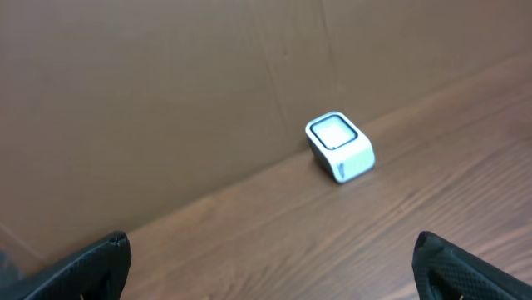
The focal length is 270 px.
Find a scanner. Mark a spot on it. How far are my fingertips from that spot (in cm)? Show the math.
Where the fingertips would meet: pixel (265, 246), depth ≈ 9.5 cm
Scanner: pixel (340, 147), depth ≈ 50.9 cm
Forward = object depth - fingertip depth = 50.9 - 9.5 = 41.4 cm
Right of the fingertips ≈ 13.7 cm
Down from the fingertips ≈ -3.9 cm
Distance = √(forward² + right² + down²) = √(41.4² + 13.7² + (-3.9)²) = 43.8 cm
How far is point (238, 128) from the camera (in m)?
0.609
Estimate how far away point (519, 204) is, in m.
0.372
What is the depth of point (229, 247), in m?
0.484
